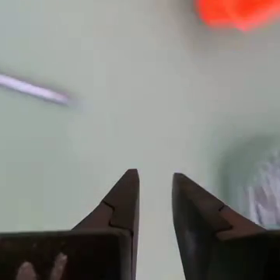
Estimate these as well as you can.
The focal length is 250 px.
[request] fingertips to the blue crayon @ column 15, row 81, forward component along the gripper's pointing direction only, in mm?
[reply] 101 mm
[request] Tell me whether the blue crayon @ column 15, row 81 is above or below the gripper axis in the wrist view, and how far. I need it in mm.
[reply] 32 mm up
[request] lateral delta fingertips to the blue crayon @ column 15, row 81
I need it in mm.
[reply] 104 mm left
